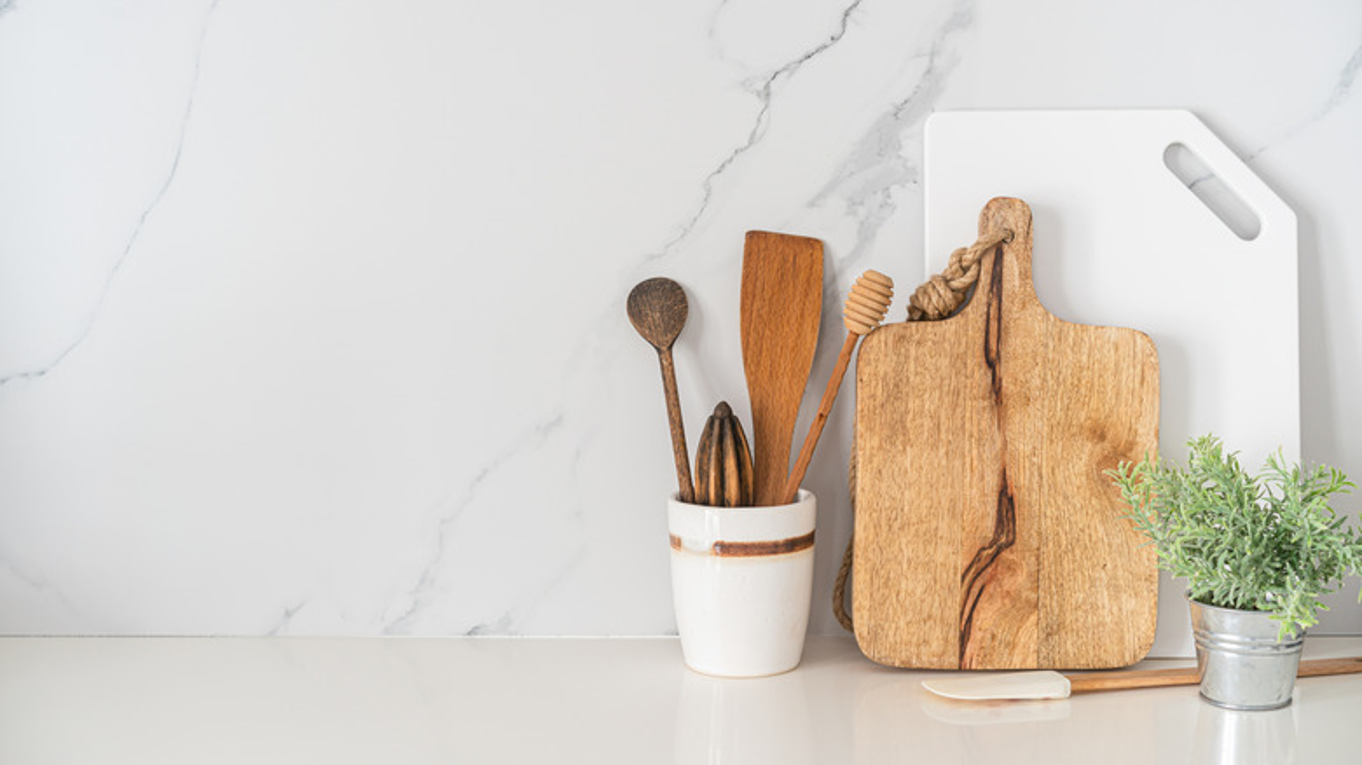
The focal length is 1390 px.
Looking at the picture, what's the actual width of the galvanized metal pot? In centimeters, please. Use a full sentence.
To fit around the galvanized metal pot, the fingers should spread 7.4 cm.
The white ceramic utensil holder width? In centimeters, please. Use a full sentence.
A gripper closing on the white ceramic utensil holder needs an opening of about 10.3 cm.
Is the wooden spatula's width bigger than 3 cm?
Yep.
